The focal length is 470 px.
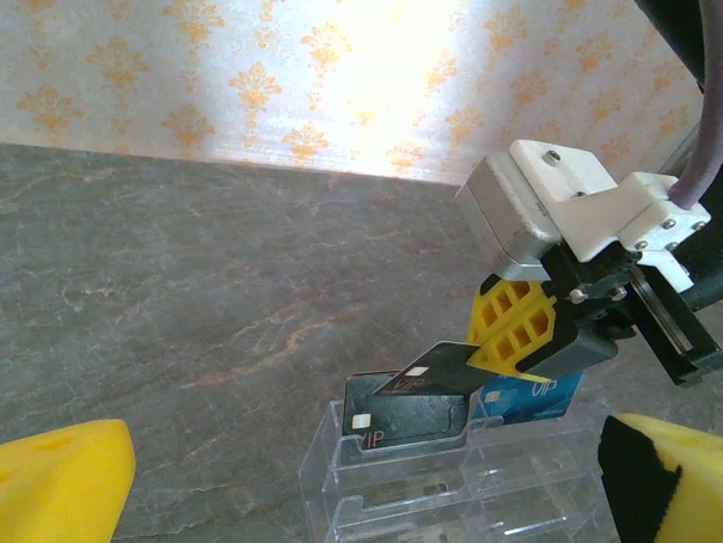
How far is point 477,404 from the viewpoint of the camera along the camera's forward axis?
30.5 centimetres

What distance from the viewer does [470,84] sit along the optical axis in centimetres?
61.0

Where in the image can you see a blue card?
(533, 400)

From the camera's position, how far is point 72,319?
370mm

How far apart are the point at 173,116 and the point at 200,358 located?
0.311 m

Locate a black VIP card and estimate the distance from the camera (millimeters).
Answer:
(430, 370), 255 millimeters

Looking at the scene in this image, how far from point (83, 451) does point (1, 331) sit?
34.6 centimetres

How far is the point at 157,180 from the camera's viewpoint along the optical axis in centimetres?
52.4

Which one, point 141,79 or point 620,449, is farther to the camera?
point 141,79

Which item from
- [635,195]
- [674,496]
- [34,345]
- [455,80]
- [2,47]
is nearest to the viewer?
[674,496]

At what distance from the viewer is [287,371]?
0.393 metres

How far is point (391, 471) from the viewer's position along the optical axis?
28.5cm

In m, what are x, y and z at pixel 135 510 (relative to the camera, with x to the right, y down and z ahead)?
(-0.140, 0.148, 0.289)

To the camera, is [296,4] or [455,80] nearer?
[296,4]

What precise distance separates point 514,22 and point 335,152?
0.272m

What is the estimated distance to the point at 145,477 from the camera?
0.304m

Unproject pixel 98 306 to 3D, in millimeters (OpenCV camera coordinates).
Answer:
(-217, 29, 385)

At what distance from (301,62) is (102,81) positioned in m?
0.216

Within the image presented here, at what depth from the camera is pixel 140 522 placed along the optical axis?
0.285 meters
